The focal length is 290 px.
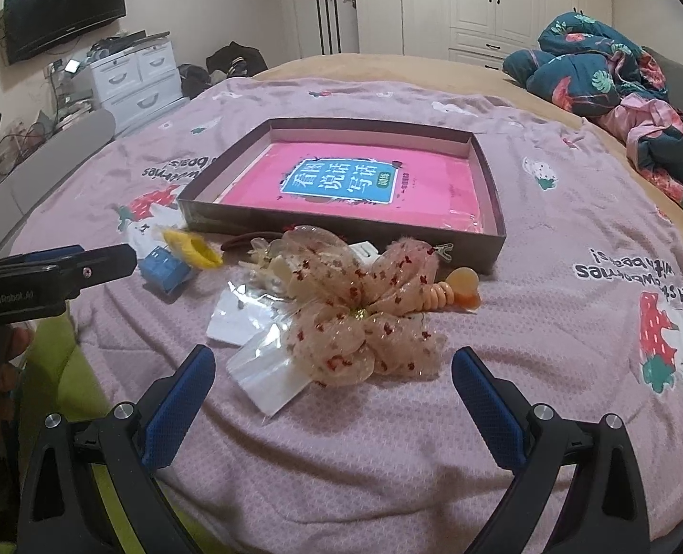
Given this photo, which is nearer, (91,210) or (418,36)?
(91,210)

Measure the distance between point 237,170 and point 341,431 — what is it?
13.14 inches

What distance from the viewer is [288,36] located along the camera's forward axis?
2.54 meters

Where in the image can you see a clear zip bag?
(268,375)

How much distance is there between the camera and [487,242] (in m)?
0.20

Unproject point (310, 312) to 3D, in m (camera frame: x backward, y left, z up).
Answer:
(-0.151, 0.016, -0.018)

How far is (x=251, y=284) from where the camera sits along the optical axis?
0.22 meters

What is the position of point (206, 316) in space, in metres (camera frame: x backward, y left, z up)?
(-0.203, 0.101, -0.031)

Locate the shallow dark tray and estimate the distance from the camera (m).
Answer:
[259,215], 0.237 m

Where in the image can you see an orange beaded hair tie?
(456,291)

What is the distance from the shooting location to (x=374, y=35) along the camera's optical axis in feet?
6.36

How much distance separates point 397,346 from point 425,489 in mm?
82

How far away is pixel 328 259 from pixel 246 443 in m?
0.12

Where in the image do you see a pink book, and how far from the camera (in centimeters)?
(350,184), 31.7 centimeters

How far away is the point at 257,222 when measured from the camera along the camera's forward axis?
24.4 cm

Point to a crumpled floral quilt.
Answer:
(598, 65)

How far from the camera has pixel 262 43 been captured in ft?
7.38

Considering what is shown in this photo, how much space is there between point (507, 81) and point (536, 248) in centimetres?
127.6

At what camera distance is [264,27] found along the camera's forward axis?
2149mm

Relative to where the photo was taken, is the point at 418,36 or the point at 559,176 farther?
the point at 418,36

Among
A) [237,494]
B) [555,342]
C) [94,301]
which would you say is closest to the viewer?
[237,494]

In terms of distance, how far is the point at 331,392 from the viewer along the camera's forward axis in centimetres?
16.3

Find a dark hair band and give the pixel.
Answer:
[236,241]
